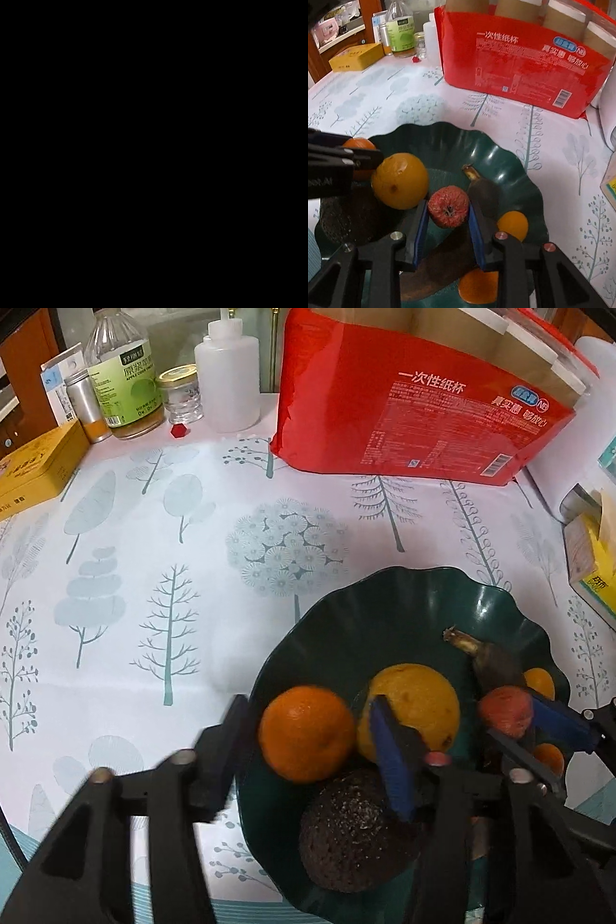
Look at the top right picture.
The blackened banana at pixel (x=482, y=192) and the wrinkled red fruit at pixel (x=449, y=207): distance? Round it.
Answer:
around 5 cm
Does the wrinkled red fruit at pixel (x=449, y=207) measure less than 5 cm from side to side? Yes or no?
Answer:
yes
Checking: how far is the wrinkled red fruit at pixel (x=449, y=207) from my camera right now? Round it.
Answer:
around 11 cm
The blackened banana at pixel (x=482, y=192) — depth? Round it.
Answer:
around 14 cm
